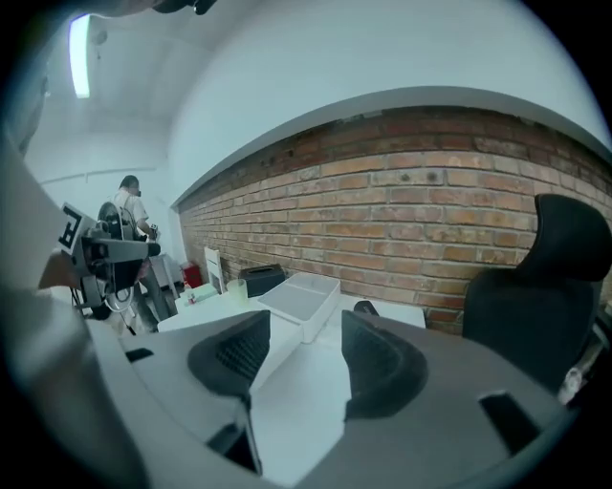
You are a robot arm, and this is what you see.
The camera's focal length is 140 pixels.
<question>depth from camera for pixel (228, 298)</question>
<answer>Around 57.2 centimeters.</answer>
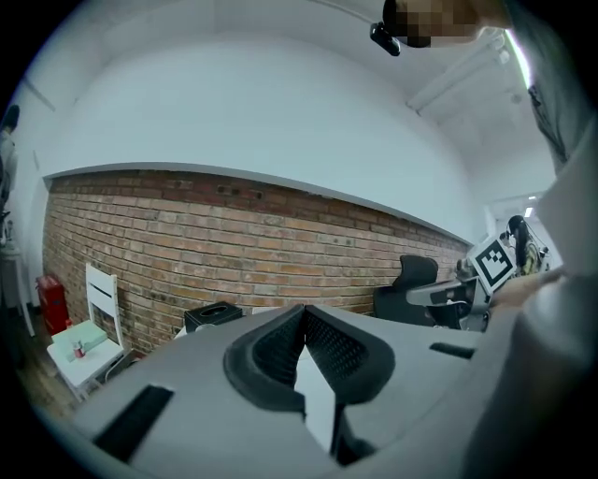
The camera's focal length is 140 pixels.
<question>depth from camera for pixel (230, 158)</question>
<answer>Around 49.5 centimeters.</answer>
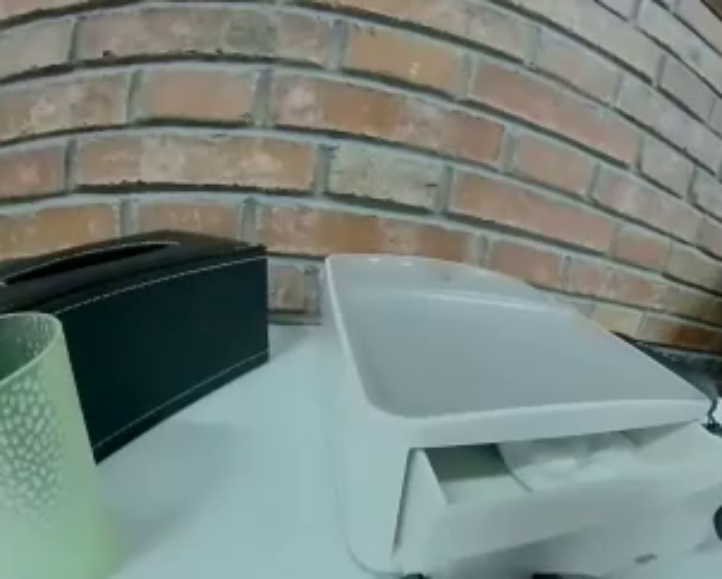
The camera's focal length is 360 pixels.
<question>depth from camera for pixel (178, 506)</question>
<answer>Around 15.7 centimeters.</answer>
